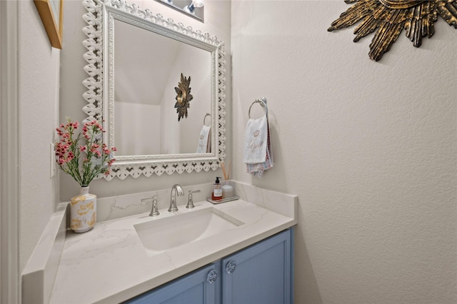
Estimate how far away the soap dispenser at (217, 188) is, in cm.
129.6
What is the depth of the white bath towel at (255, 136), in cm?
115.5
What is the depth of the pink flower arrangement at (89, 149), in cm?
86.0
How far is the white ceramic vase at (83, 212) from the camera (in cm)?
83.3
